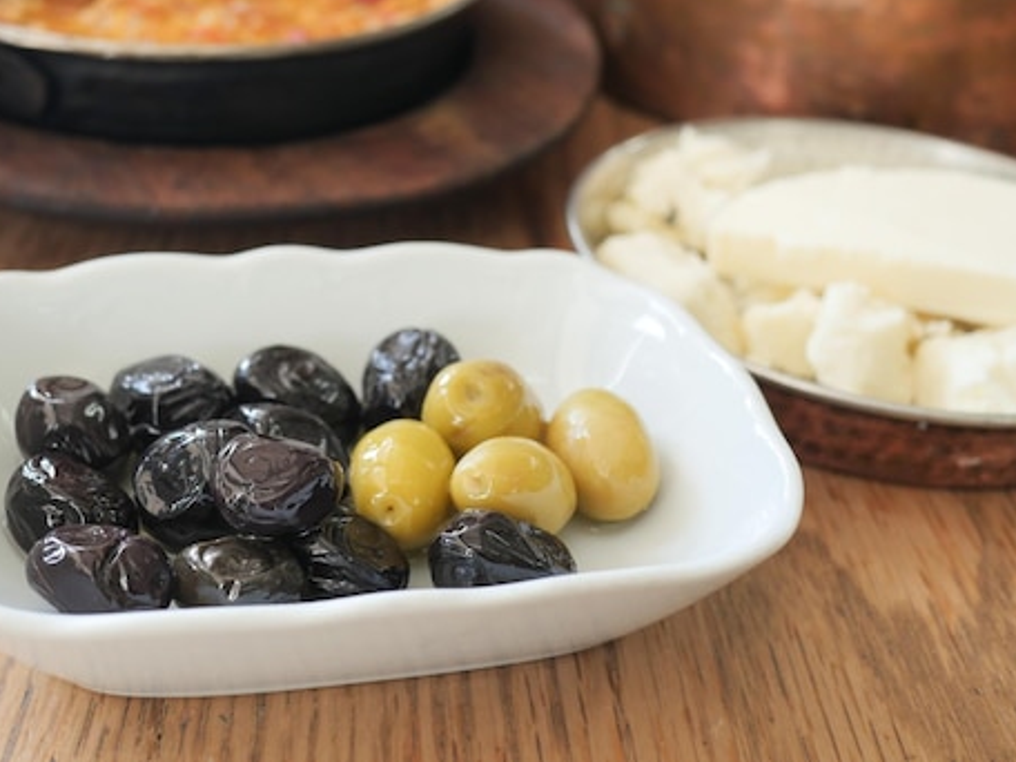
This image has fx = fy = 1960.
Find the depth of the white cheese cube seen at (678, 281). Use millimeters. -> 413 mm.
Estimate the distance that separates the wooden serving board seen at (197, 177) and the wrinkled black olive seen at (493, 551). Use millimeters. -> 152 mm.
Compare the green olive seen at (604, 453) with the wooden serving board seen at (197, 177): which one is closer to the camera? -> The green olive.
